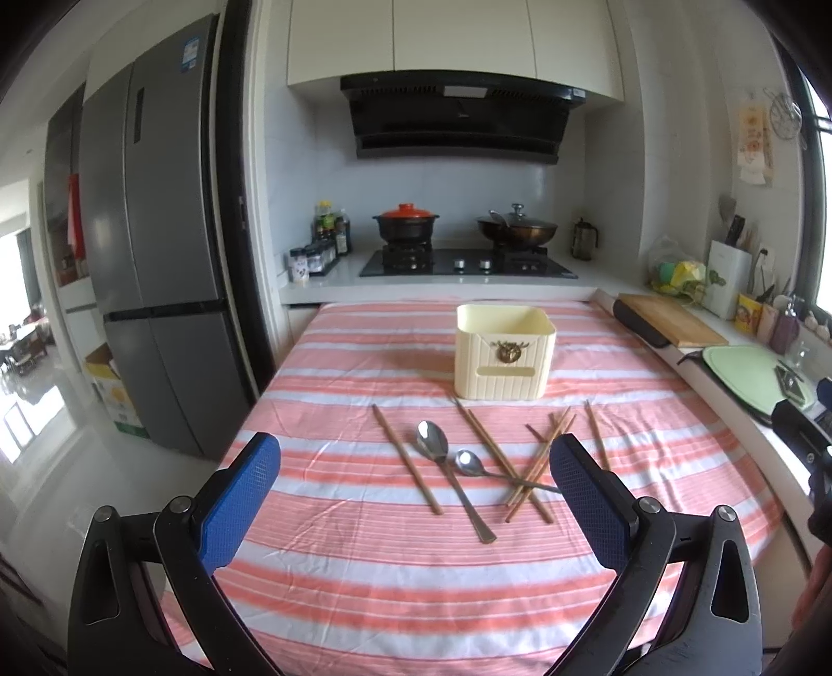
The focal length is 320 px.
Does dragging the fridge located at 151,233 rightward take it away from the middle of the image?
no
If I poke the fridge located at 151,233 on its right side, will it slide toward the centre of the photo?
no
